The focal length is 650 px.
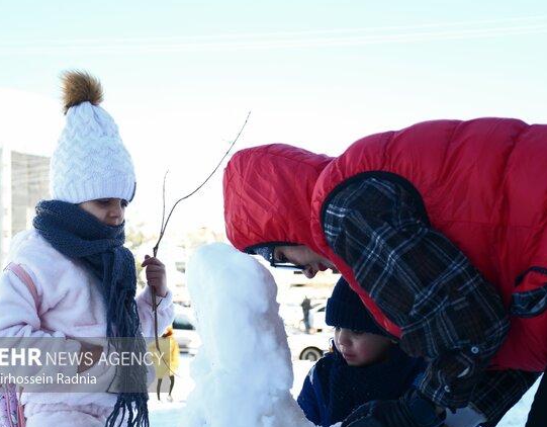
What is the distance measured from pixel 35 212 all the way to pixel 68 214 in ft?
0.68

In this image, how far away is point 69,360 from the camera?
2345mm

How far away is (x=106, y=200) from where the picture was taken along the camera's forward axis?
2.71 metres

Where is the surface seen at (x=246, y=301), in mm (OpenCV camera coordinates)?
(-63, 202, 1492)

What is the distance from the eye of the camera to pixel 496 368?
1.63 m

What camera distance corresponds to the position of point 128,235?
26258 millimetres

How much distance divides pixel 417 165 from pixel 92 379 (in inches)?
64.5

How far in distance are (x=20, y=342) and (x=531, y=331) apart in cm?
171

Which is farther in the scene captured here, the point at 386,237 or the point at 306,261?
the point at 306,261

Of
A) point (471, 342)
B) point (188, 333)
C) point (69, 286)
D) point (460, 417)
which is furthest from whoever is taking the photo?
point (188, 333)

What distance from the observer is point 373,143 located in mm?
1436

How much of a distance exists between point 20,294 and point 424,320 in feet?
5.25

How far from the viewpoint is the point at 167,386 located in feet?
27.3

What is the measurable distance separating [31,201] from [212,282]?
21.2 metres

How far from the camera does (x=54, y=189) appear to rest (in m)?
2.72

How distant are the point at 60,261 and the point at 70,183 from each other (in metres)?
0.34

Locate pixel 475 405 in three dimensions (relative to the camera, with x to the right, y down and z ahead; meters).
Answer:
(0.51, 0.48, 1.64)

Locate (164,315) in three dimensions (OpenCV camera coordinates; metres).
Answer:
(-0.50, 0.47, 2.96)

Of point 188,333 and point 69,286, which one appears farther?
point 188,333

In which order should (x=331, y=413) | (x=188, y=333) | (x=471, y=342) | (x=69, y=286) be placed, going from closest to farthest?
1. (x=471, y=342)
2. (x=331, y=413)
3. (x=69, y=286)
4. (x=188, y=333)

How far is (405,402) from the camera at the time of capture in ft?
4.83

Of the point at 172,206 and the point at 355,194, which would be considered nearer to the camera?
the point at 355,194

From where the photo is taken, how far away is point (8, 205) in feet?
65.7
